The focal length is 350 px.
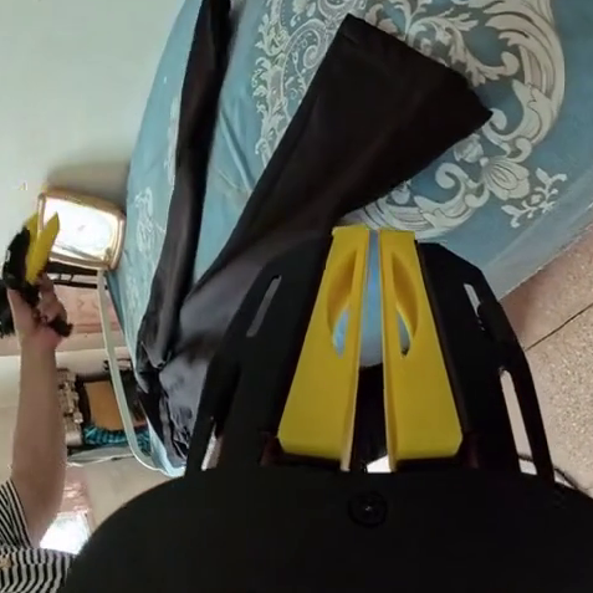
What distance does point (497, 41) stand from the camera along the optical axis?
14.3 centimetres

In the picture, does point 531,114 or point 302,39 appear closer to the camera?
point 531,114

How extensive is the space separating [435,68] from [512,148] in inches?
2.88

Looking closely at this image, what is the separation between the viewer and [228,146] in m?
0.45

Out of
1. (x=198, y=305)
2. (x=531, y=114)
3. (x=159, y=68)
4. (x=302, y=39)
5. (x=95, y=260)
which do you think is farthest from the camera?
(x=95, y=260)

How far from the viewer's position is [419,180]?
209 millimetres

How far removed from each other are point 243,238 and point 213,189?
0.15m

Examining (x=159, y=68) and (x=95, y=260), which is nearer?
(x=159, y=68)

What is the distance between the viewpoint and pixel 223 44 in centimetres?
45.3

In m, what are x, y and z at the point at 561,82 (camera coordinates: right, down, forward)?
(0.140, -0.113, 0.127)

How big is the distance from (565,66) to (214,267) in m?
0.46

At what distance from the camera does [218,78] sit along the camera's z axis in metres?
0.47

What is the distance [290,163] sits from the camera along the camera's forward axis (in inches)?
12.21

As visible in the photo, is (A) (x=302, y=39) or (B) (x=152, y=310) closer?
(A) (x=302, y=39)

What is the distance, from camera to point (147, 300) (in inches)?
38.90

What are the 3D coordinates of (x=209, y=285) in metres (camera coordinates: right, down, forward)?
(-0.128, -0.014, 0.511)

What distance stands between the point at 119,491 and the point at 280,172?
3188 millimetres

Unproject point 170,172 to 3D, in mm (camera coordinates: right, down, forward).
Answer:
(-278, -254, 702)

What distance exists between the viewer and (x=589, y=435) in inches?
19.08

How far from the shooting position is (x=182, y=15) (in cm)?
66.1

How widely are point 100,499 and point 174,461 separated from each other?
7.965ft

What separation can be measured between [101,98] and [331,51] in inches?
35.75

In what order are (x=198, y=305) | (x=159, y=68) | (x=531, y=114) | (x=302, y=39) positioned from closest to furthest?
(x=531, y=114)
(x=302, y=39)
(x=198, y=305)
(x=159, y=68)
